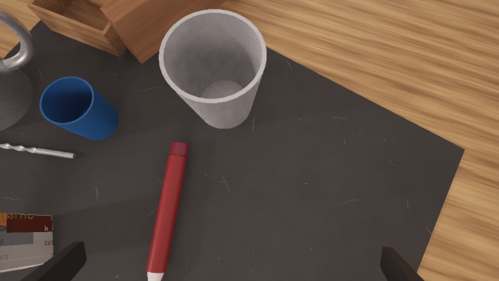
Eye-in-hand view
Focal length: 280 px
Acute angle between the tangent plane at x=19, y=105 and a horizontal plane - 90°
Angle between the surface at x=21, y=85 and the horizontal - 90°
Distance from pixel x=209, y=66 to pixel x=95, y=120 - 105 millimeters
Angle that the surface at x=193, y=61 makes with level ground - 82°
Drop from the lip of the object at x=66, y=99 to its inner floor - 42 millimeters
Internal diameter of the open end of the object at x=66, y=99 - 38 millimeters
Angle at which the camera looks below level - 72°
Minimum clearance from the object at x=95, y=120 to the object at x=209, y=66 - 65 millimeters
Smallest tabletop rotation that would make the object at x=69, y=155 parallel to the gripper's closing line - 7°
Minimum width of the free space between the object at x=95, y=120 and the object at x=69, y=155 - 17 millimeters
